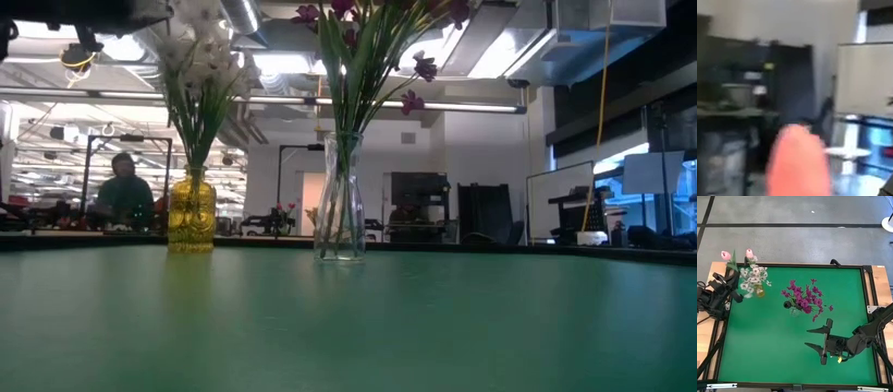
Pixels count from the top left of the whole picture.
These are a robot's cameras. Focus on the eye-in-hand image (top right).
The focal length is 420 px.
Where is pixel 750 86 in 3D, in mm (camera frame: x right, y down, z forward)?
(-284, -78, 3056)

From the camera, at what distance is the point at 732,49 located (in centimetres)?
297.8

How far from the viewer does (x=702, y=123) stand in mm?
3093

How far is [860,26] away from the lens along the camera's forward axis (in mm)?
5264

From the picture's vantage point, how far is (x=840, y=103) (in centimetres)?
496.2

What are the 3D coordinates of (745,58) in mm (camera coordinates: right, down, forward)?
(-313, -268, 2997)

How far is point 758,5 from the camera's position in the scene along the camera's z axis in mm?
5033

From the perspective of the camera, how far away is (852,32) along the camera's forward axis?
526.6cm

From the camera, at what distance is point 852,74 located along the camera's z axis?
4802mm

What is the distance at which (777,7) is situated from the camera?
507.2 cm

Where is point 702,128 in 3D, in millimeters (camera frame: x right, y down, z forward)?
(-621, 212, 3245)

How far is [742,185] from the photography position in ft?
11.464
